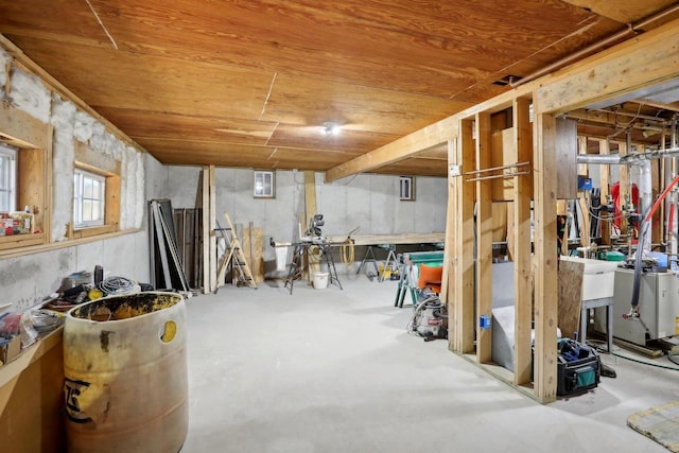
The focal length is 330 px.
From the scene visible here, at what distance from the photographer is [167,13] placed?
60.6 inches

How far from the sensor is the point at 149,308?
2.16m

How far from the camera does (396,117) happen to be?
10.6 ft

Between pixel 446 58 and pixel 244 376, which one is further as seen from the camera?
pixel 244 376

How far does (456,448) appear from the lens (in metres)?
1.82

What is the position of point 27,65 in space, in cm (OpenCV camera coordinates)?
(-186, -96, 198)

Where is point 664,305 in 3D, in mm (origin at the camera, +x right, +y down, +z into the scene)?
(2996, 723, 3074)

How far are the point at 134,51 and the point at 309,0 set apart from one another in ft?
3.76

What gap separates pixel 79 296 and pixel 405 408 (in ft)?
7.43

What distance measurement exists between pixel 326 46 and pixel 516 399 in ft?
8.48

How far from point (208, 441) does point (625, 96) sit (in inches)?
123

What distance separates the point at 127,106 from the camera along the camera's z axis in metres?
2.86

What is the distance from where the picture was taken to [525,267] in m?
2.45

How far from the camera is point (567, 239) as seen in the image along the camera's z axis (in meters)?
4.23

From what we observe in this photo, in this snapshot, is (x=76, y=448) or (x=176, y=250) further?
(x=176, y=250)

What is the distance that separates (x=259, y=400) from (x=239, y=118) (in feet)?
8.14

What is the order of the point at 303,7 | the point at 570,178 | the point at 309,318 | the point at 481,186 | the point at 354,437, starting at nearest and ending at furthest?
1. the point at 303,7
2. the point at 354,437
3. the point at 570,178
4. the point at 481,186
5. the point at 309,318

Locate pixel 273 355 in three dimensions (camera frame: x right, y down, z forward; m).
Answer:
(-0.61, 1.18, 3.04)

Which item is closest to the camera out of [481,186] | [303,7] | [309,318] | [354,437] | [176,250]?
[303,7]

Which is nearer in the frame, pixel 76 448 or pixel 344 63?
pixel 76 448

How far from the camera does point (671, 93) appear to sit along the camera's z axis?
2543 millimetres

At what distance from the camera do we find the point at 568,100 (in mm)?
2082

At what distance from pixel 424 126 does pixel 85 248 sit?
11.1 feet
